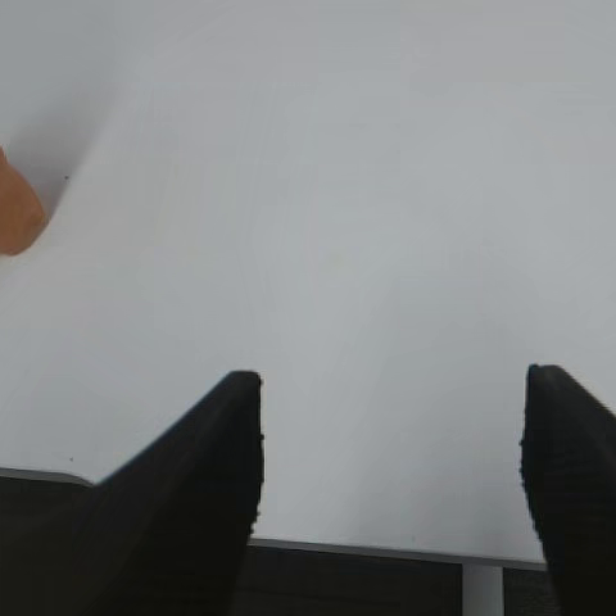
does the gripper need to shift right to line up with the meinianda bottle at (9, 205) Answer: no
